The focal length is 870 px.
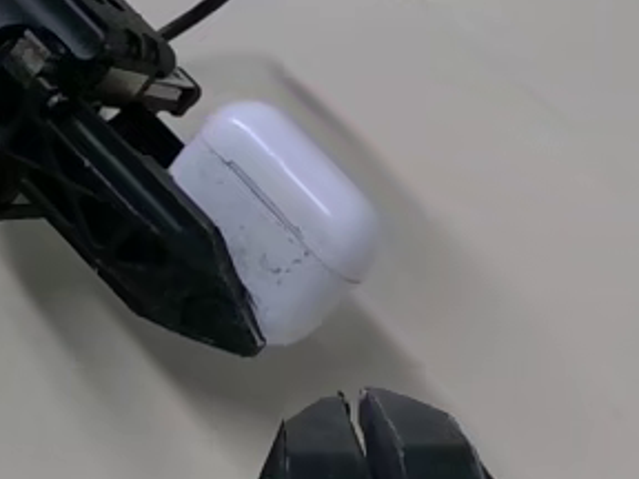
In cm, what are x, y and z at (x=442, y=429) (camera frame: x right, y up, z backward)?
(1.2, -1.8, -8.2)

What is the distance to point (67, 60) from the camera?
7.94 inches

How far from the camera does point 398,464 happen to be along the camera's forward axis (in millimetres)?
74

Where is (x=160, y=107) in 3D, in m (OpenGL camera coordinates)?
(-0.045, 0.037, -0.247)

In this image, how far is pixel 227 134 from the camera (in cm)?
20.4

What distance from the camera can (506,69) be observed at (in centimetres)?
35.0

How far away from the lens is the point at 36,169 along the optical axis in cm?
20.6

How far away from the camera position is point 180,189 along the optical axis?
0.671 feet

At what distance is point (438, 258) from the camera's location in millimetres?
279

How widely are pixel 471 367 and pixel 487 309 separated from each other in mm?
23

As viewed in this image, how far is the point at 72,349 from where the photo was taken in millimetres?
251

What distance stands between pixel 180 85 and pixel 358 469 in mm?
189

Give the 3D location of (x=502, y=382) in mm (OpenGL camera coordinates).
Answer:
(52, -41, -246)

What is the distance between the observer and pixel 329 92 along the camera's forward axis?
0.34 meters
